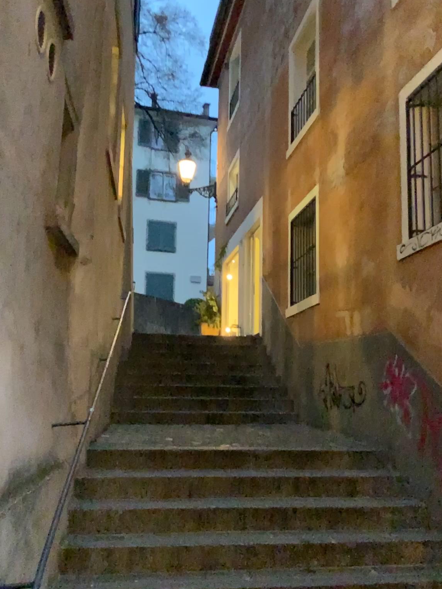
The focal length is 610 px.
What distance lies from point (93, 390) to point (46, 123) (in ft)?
7.17

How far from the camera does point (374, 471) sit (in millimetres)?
4789

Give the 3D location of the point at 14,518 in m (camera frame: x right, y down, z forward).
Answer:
(-0.89, 0.96, 2.67)

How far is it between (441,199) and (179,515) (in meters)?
2.88

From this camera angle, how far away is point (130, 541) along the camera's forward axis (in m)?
3.84

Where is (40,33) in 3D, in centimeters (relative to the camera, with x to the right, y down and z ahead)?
(-97, -141, 335)

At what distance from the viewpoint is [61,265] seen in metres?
4.53

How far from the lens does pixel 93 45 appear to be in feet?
15.0

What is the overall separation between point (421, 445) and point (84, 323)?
2.73 metres

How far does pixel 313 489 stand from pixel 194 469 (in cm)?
89

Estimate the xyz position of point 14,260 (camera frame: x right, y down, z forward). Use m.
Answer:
(-1.04, -0.17, 3.13)

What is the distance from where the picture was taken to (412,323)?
4.81m

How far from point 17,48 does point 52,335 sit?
6.15 feet

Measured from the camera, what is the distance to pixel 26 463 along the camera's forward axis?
309 cm

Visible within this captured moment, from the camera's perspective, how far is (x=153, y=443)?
4815mm

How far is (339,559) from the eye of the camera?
3.88m

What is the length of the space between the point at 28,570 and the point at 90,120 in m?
3.46

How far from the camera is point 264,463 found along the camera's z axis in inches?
185
